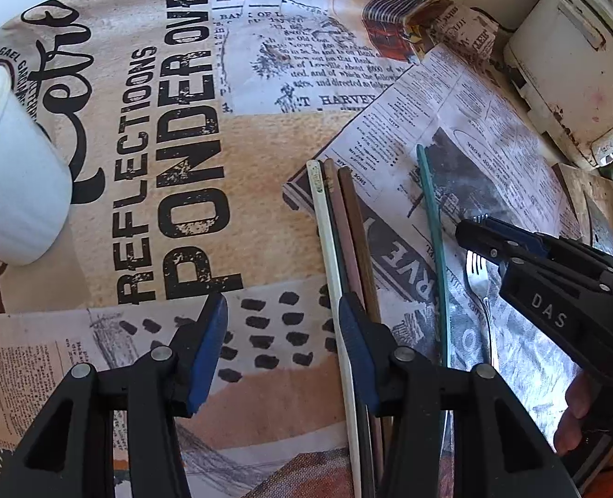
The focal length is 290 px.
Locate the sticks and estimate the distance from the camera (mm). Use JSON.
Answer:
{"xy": [348, 254], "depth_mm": 158}

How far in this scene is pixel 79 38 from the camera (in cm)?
14.9

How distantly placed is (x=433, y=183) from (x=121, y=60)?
0.270m

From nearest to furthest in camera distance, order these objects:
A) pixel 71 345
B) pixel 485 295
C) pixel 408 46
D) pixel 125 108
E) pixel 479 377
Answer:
pixel 479 377 → pixel 71 345 → pixel 125 108 → pixel 485 295 → pixel 408 46

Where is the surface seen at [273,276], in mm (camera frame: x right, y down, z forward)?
(-17, 14, 148)

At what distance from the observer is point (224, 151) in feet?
0.525

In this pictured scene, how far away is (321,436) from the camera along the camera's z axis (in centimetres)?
13.2

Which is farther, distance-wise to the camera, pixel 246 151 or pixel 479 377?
pixel 246 151

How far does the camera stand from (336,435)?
0.134 meters

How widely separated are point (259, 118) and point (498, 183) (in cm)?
20.9

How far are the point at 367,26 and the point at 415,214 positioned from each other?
22.3 cm

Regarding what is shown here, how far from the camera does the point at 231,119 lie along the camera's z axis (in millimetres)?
166

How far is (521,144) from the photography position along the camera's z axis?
0.776 ft

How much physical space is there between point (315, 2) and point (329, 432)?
1.197ft

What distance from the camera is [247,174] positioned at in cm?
15.9

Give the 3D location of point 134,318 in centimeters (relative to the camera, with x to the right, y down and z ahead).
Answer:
(-8.8, 3.8, 12.6)

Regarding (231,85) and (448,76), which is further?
(448,76)

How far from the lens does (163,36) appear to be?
176 mm
